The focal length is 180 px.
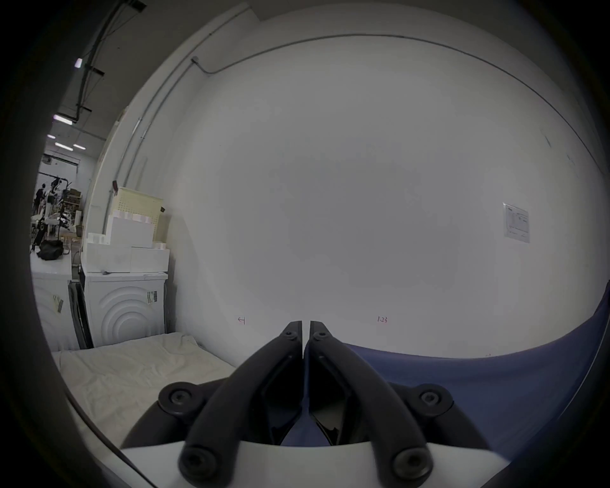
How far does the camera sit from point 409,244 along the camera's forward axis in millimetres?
630

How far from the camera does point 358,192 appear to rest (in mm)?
717

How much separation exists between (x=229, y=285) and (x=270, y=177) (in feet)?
1.965

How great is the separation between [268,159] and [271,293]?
27.06 inches

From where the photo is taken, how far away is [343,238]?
719mm

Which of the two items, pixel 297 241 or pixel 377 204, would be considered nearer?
pixel 377 204

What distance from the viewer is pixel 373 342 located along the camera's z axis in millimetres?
627

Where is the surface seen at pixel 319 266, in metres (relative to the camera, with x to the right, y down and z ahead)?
(0.057, 0.089, 0.739)

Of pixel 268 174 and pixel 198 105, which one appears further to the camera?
pixel 198 105

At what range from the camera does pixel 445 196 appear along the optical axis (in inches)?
23.19

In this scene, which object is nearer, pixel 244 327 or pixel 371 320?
pixel 371 320

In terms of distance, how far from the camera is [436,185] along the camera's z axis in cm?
60.5

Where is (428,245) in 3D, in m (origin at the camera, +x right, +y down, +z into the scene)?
(0.480, 0.002, 0.603)

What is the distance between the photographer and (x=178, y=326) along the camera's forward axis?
1.012 metres

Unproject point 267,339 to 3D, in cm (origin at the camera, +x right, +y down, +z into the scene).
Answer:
(-18.0, 45.6, 77.7)

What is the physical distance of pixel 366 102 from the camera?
736 mm

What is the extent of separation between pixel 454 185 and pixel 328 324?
2.655 ft

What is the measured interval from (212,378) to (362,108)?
4.969 feet

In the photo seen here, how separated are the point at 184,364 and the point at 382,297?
95.4 cm

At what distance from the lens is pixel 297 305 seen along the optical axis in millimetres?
751

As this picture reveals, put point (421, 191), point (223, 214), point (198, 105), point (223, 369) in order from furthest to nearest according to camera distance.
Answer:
point (198, 105) → point (223, 214) → point (223, 369) → point (421, 191)

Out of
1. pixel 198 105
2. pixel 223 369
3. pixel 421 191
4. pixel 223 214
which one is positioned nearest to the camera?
pixel 421 191

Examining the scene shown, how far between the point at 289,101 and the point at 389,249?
1.038 meters
